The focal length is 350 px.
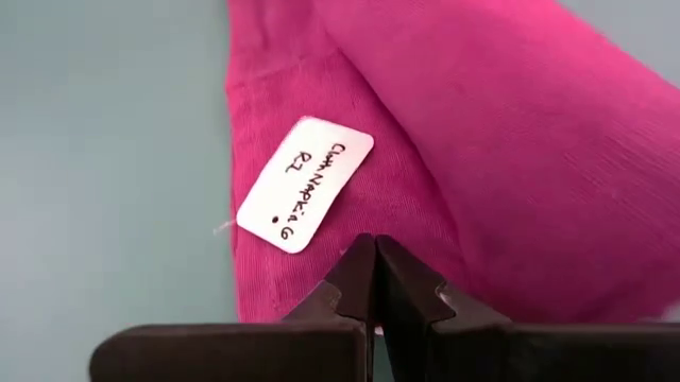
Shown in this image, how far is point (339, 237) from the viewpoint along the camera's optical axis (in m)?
0.12

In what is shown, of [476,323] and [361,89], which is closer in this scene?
[476,323]

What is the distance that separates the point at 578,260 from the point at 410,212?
0.05m

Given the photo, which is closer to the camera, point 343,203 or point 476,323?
point 476,323

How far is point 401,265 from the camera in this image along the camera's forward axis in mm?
83

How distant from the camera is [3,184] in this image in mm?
147

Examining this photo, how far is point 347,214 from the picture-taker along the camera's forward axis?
0.385ft

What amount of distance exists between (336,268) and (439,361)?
1.26 inches

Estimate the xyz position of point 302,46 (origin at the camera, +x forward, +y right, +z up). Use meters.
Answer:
(0.150, -0.018, 0.065)

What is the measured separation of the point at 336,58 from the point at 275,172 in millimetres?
58

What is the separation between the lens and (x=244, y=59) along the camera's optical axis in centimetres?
14.9

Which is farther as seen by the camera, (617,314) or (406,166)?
(406,166)

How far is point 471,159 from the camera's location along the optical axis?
0.349 feet

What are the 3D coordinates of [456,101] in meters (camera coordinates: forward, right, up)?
(0.110, 0.036, 0.030)

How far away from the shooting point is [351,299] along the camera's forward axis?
0.216 ft

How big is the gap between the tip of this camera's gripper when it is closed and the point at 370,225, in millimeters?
11

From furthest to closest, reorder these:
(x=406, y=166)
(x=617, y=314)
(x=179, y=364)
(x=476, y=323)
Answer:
(x=406, y=166) → (x=617, y=314) → (x=476, y=323) → (x=179, y=364)

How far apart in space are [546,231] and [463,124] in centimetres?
4.0

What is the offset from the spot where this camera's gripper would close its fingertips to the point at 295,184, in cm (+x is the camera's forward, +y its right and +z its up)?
(1.4, -2.7, 2.3)

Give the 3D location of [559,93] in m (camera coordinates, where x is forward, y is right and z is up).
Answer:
(0.094, 0.060, 0.028)

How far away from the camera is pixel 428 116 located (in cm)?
11.5

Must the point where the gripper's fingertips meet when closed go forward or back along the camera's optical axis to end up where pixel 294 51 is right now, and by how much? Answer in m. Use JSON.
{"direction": "forward", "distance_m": 0.040}

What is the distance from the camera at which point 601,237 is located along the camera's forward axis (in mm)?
87

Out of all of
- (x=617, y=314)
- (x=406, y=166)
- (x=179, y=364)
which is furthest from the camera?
(x=406, y=166)

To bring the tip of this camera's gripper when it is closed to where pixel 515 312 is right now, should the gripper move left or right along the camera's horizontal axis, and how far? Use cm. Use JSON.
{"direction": "right", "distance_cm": 4.2}

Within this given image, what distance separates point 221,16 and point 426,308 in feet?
0.54

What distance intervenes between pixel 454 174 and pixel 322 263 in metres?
0.05
